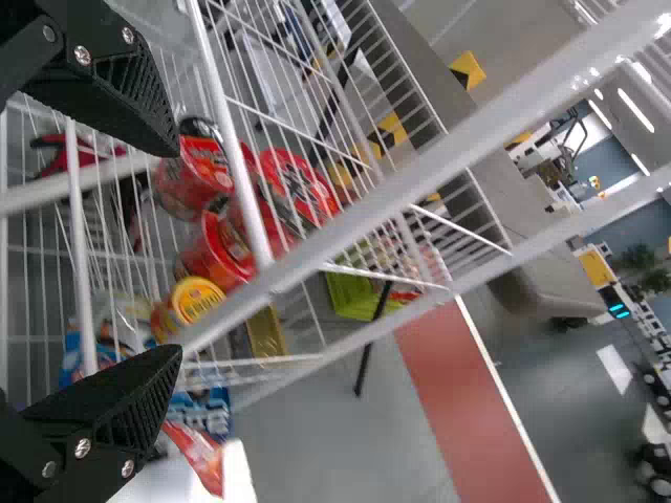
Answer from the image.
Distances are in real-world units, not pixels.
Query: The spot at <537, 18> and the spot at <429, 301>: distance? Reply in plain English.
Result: A straight line from the spot at <537, 18> to the spot at <429, 301> would be 1507 millimetres long.
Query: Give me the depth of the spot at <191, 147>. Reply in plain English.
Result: The image puts the spot at <191, 147> at a depth of 578 millimetres.
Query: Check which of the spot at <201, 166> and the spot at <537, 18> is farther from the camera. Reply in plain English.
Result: Between the spot at <201, 166> and the spot at <537, 18>, the object deeper in the scene is the spot at <537, 18>.
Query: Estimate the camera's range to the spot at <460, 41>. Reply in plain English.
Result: Along the camera's viewing axis, the spot at <460, 41> is 1600 millimetres out.
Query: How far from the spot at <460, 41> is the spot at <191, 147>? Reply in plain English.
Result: Between the spot at <191, 147> and the spot at <460, 41>, the distance is 1398 millimetres.
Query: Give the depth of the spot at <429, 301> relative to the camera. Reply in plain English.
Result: The spot at <429, 301> is at a depth of 471 millimetres.
